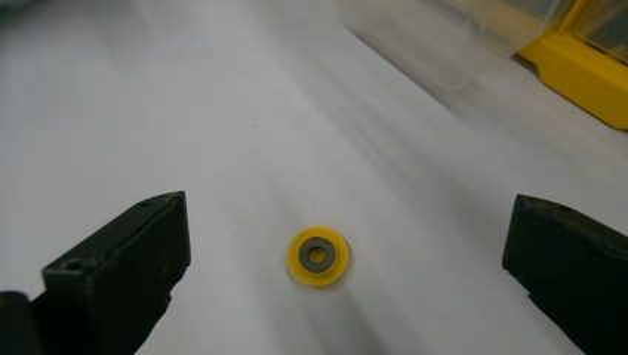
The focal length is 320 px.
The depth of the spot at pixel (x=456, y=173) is 7 in.
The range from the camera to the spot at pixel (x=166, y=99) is 9 in.
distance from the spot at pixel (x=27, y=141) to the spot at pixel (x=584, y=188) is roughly 14 in
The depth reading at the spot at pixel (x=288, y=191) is 7 in.
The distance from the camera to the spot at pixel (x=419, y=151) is 7 in.
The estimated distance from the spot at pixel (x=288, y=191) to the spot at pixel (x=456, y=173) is 4 in.
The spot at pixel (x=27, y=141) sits 9 in from the camera.
